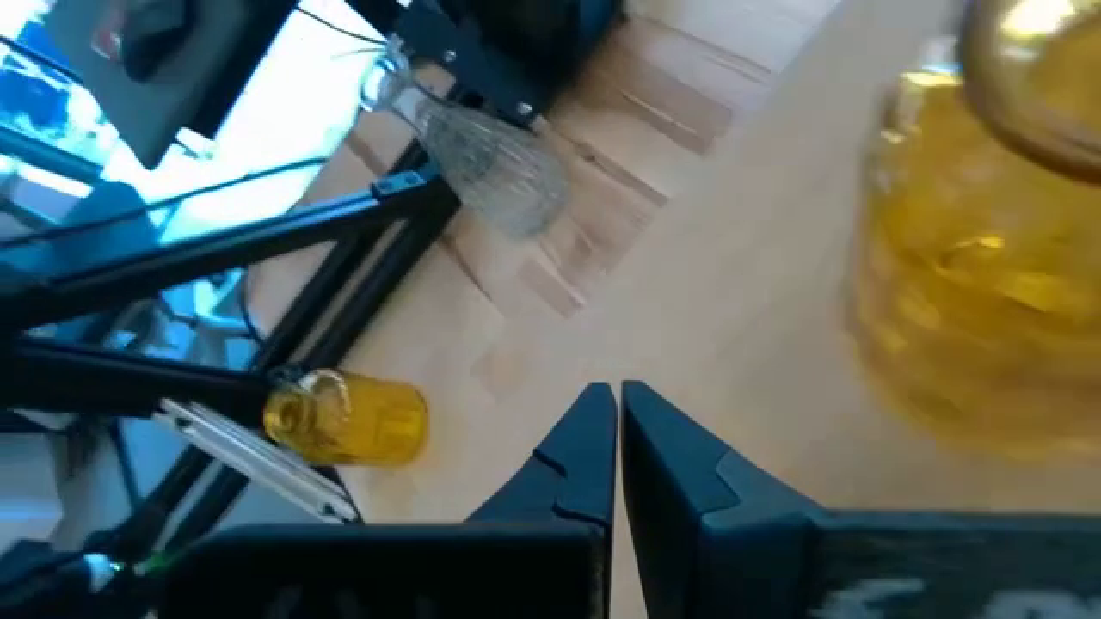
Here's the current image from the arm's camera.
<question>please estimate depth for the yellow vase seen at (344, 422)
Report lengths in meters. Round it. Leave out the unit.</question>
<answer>0.35</answer>
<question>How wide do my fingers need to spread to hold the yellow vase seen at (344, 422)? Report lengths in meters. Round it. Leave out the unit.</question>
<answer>0.06</answer>
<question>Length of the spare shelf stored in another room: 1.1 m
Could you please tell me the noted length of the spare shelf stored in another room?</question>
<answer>The spare shelf's noted length is 1.1 m.</answer>
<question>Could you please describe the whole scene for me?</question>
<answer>The camera looks past a dark gripper at a light wooden surface holding glass containers, two of them amber yellow and one clear. Black metal bars, cables and other equipment fill the left side, with a bright bluish area behind them. Parts of the picture are blurry.</answer>
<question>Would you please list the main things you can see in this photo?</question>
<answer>I can see two yellow glass containers, a clear glass vase, a wooden surface, black metal bars, some cables and a dark gripper.</answer>
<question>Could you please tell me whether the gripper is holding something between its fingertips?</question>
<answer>No, there is nothing held between the gripper's fingertips.</answer>
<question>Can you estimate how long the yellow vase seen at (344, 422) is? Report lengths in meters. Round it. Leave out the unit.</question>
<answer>0.11</answer>
